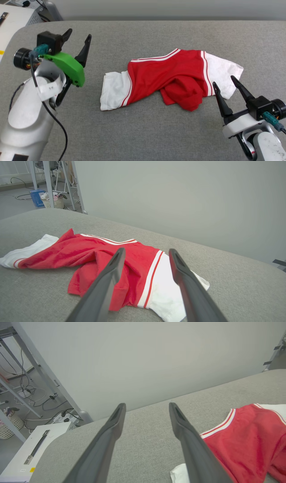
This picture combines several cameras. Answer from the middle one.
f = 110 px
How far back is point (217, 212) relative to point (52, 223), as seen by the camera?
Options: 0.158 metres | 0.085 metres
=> 0.085 metres
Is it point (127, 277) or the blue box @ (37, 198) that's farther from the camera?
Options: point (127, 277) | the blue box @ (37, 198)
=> the blue box @ (37, 198)
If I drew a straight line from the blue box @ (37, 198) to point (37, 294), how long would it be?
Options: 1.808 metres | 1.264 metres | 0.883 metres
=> 1.808 metres
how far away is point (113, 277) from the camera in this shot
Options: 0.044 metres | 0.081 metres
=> 0.081 metres
